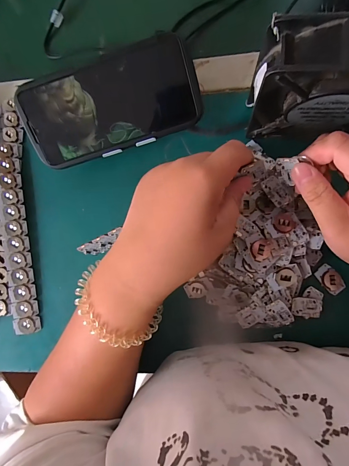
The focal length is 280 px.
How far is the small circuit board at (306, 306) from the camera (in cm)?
27.9
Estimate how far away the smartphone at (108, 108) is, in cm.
28.2
